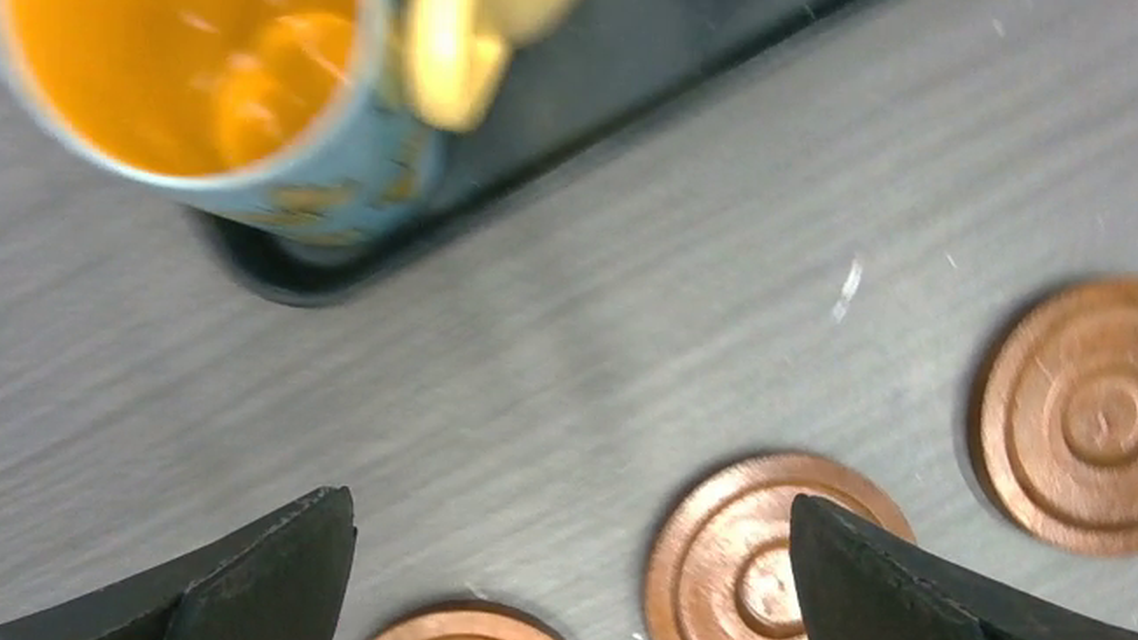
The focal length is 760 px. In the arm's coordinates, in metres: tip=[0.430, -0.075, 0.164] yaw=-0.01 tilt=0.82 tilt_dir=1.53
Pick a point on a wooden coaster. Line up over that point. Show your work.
Wooden coaster: at (722, 616)
Going straight down, the gripper lands at: (564, 443)
Gap right in the image ≈ 0.063 m
Gap up in the image ≈ -0.068 m
Image right, in the arm's axes = (cos(yaw), sin(yaw)) = (cos(-0.01), sin(-0.01)) = (1.000, -0.010)
Image up, in the arm's axes = (-sin(yaw), cos(yaw)) = (0.010, 1.000)
Move = gap right * image right + gap up * image up = 0.063 * (1.000, -0.010) + (-0.068) * (0.010, 1.000) = (0.062, -0.069) m
New position = tip + move = (0.430, -0.075) + (0.062, -0.069) = (0.492, -0.144) m
Length of the move = sqrt(0.062^2 + (-0.069)^2) = 0.093 m
Already lined up (within 0.02 m)? 0.093 >= 0.02, so no
